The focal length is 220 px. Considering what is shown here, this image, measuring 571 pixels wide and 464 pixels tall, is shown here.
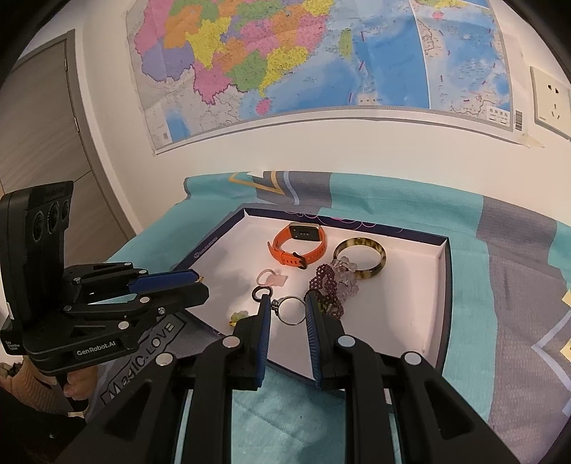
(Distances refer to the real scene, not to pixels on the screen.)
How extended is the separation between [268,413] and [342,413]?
5.8 cm

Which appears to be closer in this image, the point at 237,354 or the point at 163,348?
the point at 237,354

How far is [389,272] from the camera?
0.722 ft

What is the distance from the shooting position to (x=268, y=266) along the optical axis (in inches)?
10.60

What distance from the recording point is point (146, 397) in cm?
5.0

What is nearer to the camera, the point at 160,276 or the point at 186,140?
the point at 160,276

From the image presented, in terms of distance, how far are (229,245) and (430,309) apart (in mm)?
276

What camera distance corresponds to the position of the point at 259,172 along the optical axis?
42.9 centimetres

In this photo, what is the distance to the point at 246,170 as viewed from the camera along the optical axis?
1.506 feet

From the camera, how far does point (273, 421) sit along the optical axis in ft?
0.427

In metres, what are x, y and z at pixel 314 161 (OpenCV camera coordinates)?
(0.049, -0.151, 0.362)

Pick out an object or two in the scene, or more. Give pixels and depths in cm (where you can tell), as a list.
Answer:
- coloured wall map [303,64]: 25.0 cm
- silver metal ring [291,311]

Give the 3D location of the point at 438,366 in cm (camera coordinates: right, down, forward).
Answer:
(10.9, 8.5, 11.1)

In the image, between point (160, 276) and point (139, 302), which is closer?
point (139, 302)

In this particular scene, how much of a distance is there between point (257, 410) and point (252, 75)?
469 mm

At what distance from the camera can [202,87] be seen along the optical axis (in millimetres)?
363

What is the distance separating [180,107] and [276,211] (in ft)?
1.375

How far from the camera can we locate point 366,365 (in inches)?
2.53
